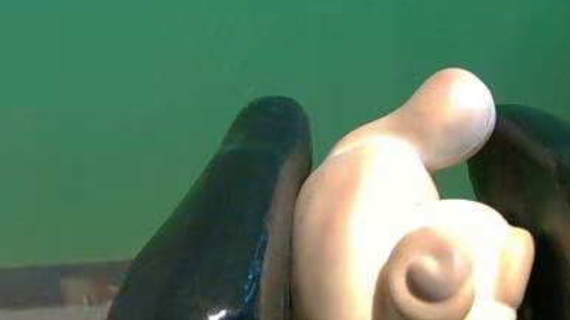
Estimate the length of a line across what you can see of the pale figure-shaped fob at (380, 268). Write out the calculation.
Real size: about 3.1 cm
Endpoints: (294, 292), (521, 229)
Size in pixels = sqrt((521 - 294)^2 + (292 - 229)^2) = 236 px
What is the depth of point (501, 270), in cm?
7.4
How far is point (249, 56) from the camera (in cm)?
32.6
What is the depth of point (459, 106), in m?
0.086
